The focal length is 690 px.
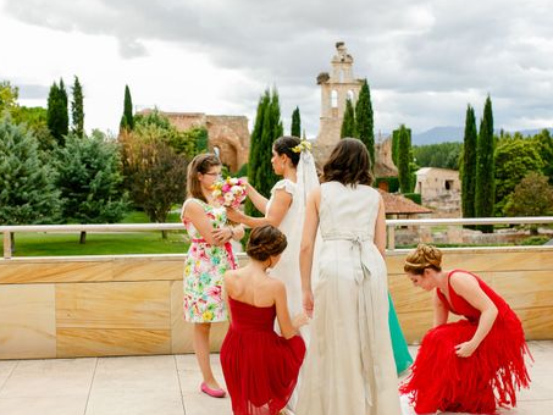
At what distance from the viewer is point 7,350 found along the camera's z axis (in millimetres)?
5967

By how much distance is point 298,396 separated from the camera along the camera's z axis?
13.4 feet

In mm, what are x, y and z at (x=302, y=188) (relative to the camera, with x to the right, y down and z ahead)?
(168, -124, 4551)

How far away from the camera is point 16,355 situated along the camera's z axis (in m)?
5.98

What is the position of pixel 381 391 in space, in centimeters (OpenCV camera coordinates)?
(57, 99, 374)

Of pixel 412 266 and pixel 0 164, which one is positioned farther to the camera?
pixel 0 164

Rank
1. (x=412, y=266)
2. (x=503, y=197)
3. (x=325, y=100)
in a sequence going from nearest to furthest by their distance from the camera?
(x=412, y=266)
(x=503, y=197)
(x=325, y=100)

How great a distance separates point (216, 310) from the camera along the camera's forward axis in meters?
4.95

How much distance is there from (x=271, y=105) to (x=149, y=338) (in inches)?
1051

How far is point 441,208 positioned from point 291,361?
6033 cm

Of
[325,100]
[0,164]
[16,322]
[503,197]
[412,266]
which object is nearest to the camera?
[412,266]

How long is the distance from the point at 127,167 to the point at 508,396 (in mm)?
28884

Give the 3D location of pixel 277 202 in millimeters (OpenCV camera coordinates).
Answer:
(8, -35, 4499)

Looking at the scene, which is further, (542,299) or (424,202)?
(424,202)

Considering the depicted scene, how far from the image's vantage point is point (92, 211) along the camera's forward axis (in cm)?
2840

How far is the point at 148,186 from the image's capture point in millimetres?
30612

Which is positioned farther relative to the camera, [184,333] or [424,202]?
[424,202]

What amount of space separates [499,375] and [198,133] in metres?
52.4

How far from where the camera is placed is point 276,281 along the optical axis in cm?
408

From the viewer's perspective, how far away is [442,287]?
4.66m

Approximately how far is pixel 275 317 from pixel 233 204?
3.19 ft

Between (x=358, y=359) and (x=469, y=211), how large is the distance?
126 ft

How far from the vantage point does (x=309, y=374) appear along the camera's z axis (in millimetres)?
3933
